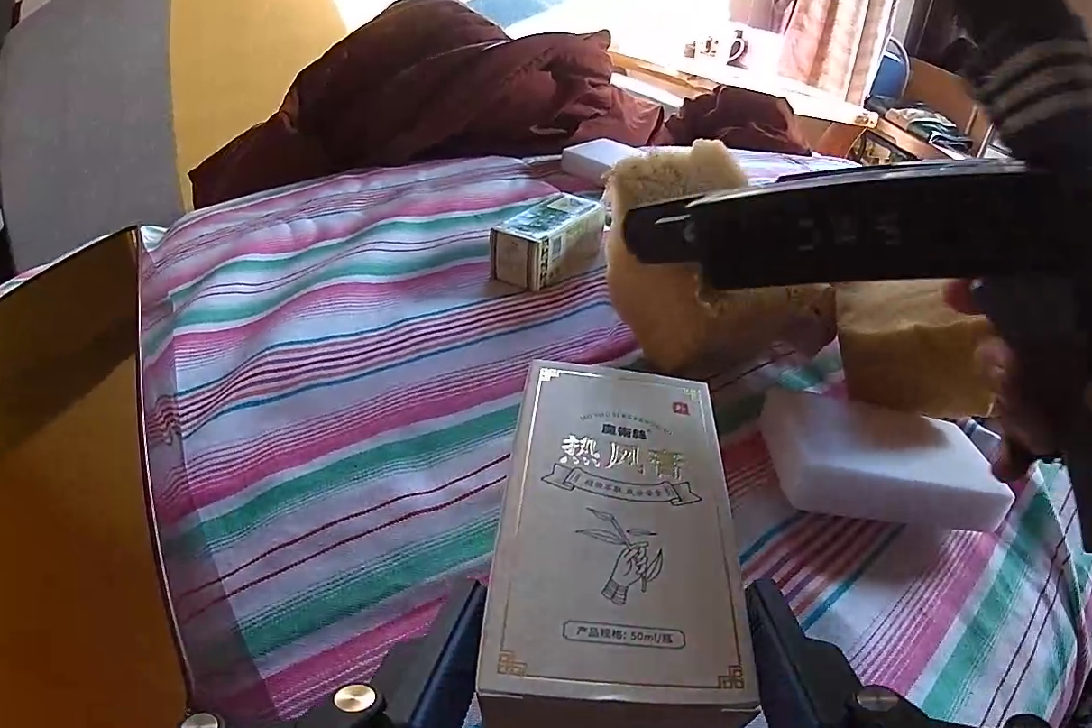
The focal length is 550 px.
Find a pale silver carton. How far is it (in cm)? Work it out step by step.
Location: (616, 533)
Edge pixels: (492, 558), (740, 576)
Apparent size = sqrt((740 - 492)^2 + (576 - 558)^2) = 249 px
Real size ≈ 4.9 cm
Depth = focal length * real size / apparent size = 550 * 4.9 / 249 = 10.8 cm
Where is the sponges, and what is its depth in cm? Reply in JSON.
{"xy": [699, 326], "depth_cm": 19.7}
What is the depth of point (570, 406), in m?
0.133
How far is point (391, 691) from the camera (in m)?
0.075
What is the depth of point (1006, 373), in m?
0.122
